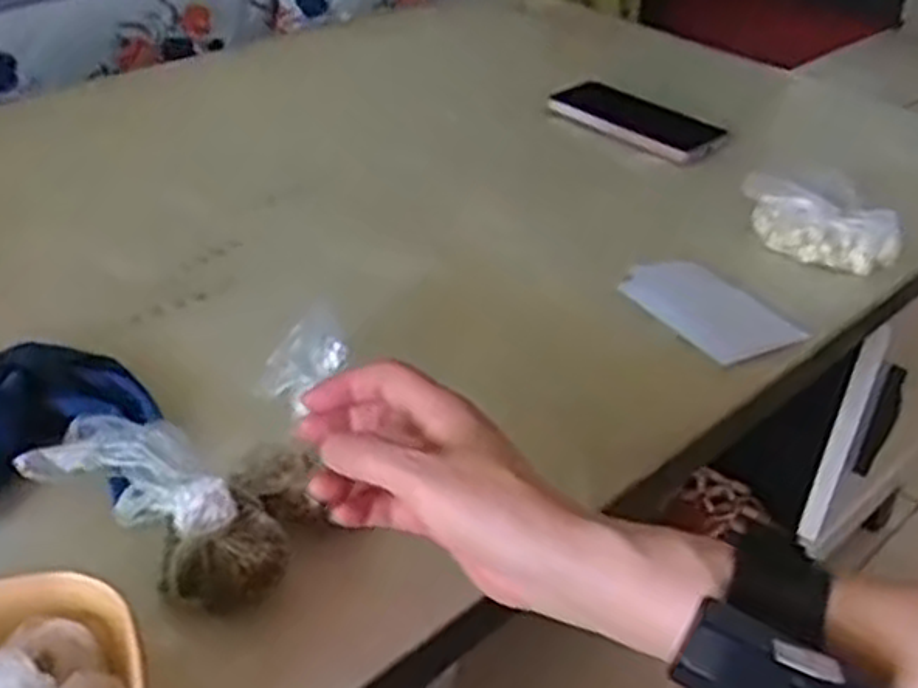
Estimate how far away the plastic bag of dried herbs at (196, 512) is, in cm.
51.9
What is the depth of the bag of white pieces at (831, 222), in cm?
85.3
